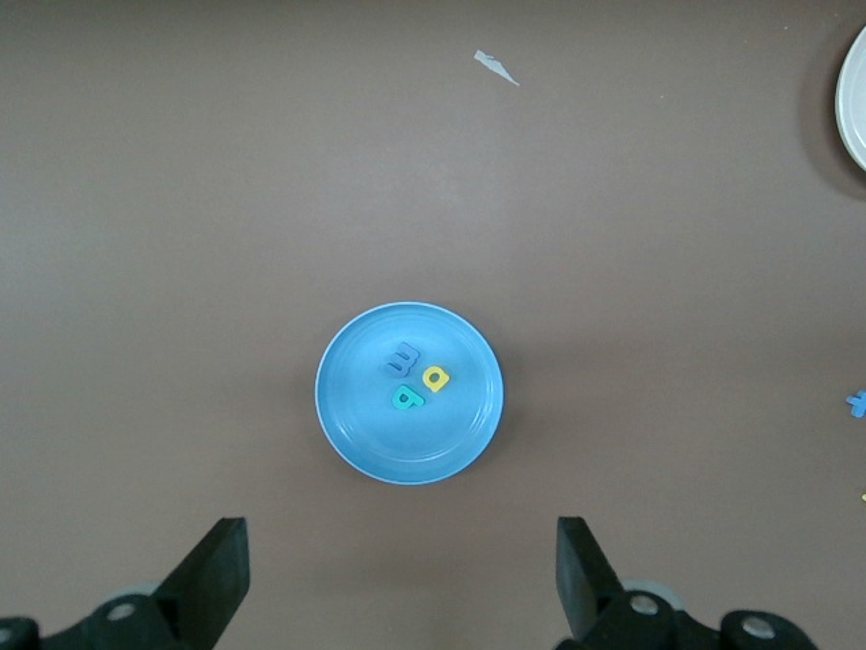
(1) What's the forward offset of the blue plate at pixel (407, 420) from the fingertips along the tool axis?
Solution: 15.9 inches
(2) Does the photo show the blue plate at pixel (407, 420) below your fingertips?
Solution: no
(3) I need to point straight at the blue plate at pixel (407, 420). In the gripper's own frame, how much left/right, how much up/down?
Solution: left by 0.9 inches, down by 2.8 inches
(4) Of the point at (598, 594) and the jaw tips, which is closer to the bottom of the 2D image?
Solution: the point at (598, 594)
